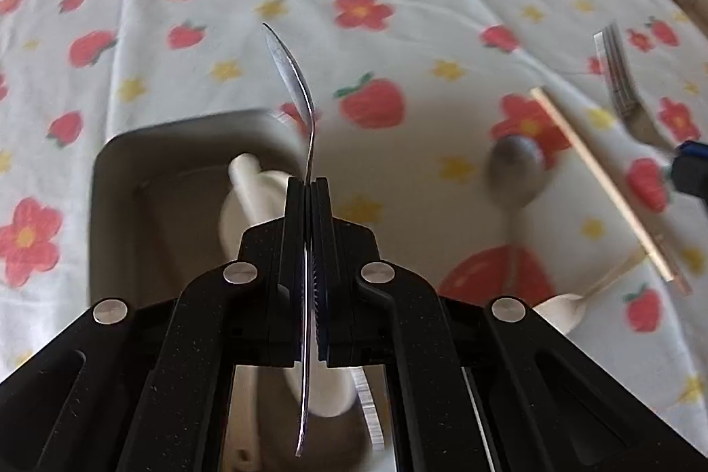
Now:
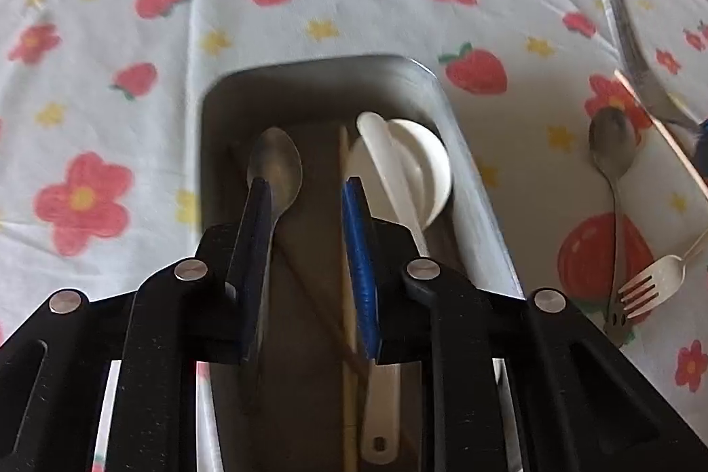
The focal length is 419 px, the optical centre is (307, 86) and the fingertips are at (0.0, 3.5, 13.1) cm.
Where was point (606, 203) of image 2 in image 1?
[501, 235]
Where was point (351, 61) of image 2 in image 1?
[229, 117]
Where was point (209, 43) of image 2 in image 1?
[127, 91]
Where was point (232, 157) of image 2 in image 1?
[142, 196]
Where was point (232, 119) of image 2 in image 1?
[128, 171]
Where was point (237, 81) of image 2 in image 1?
[125, 141]
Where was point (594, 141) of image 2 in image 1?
[493, 170]
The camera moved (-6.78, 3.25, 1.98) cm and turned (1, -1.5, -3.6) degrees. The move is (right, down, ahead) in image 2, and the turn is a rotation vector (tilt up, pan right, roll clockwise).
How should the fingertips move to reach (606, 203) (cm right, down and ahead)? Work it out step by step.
Same point in image 1: (501, 235)
Lens distortion: too large to triangulate
Depth ≈ 21.0 cm
Right of the camera ≈ 19.2 cm
Down from the camera ≈ 7.5 cm
From the fingertips = (right, down, depth) − fingertips = (19.2, 7.5, 21.0) − (0.0, 3.5, 13.1) = (19.2, 4.0, 7.9) cm
Is that point where the fingertips would close? no
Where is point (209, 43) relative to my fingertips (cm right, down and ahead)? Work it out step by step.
Same point in image 1: (127, 91)
Lens distortion: too large to triangulate
Depth ≈ 31.2 cm
Right of the camera ≈ -7.5 cm
Down from the camera ≈ -3.3 cm
From the fingertips = (right, down, depth) − fingertips = (-7.5, -3.3, 31.2) − (0.0, 3.5, 13.1) = (-7.5, -6.8, 18.1) cm
Is that point where the fingertips would close? no
